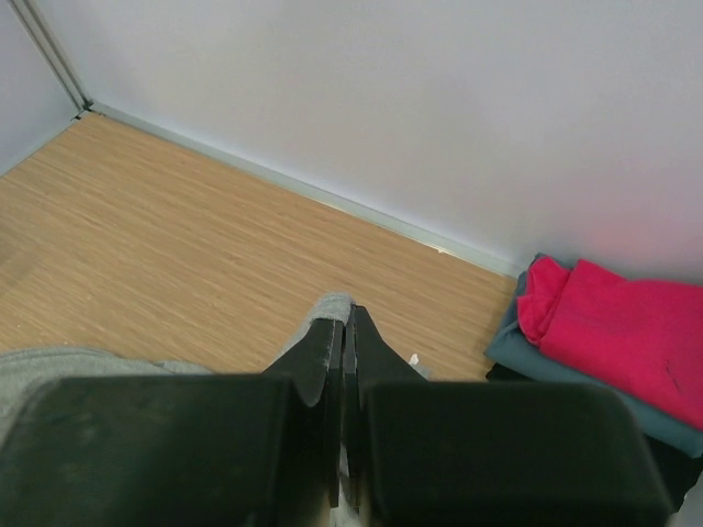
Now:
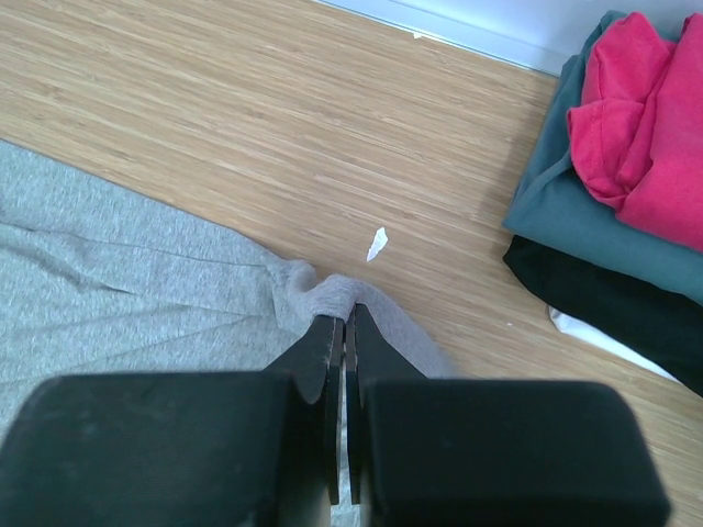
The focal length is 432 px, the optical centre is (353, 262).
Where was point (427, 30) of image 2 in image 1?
[446, 248]
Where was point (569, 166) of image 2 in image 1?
[518, 325]
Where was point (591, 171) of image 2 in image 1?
[528, 328]
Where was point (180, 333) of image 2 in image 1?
hidden
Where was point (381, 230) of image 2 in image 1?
[415, 354]
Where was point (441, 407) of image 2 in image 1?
on the gripper
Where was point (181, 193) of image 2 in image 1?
[300, 322]
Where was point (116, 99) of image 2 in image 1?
[269, 267]
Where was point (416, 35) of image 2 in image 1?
[439, 251]
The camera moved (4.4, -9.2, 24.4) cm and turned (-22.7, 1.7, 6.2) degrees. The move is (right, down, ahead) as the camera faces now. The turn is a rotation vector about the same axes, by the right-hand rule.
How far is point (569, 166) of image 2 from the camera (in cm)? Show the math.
Match in image 1: (518, 325)
Lens distortion: small
Corrected for the turn = (518, 325) rotated by (22.7, -1.7, -6.2) degrees = (504, 133)
Disparity in x = 504 − 569 = -65 px
Pixels from centre = 504 − 353 = 151 px
Depth = (focal length × move right − pixels from centre × move ahead) ÷ disparity = (432 × 4.4 − 151 × 24.4) ÷ (-65) = (1900.8 − 3684.4) ÷ (-65) = -1783.6 ÷ (-65) = 27.4 cm
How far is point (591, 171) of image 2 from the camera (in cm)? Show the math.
Match in image 1: (528, 328)
Lens distortion: small
Corrected for the turn = (528, 328) rotated by (22.7, -1.7, -6.2) degrees = (514, 135)
Disparity in x = 514 − 591 = -77 px
Pixels from centre = 514 − 353 = 161 px
Depth = (focal length × move right − pixels from centre × move ahead) ÷ disparity = (432 × 4.4 − 161 × 24.4) ÷ (-77) = (1900.8 − 3928.4) ÷ (-77) = -2027.6 ÷ (-77) = 26.3 cm
